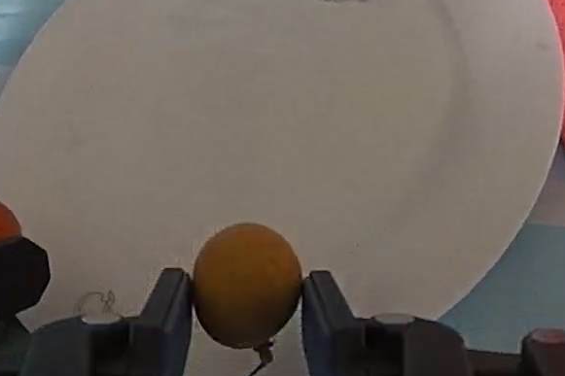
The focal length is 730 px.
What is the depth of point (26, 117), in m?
0.269
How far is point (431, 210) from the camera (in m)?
0.191
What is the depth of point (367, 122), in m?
0.222
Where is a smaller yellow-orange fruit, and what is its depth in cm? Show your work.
Position in the image: (247, 285)
Endpoints: (219, 343), (271, 229)
Size in pixels = sqrt((271 - 219)^2 + (343 - 229)^2) = 125 px
True size ≈ 2.4 cm
Distance from the camera = focal length * true size / size in pixels = 730 * 2.4 / 125 = 14.0 cm
